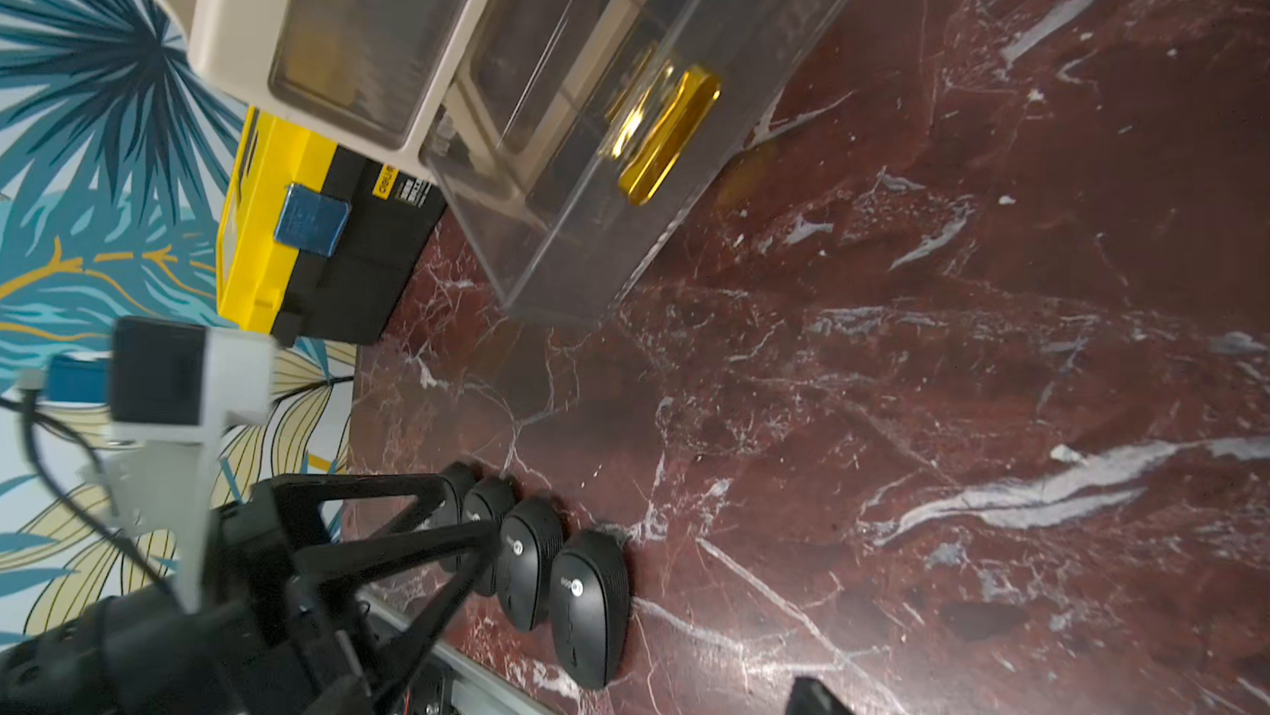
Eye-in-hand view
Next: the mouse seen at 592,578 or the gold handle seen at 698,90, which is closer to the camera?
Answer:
The gold handle
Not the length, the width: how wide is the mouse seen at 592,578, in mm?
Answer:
Approximately 56mm
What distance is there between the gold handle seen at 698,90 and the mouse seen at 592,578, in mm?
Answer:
Approximately 259mm
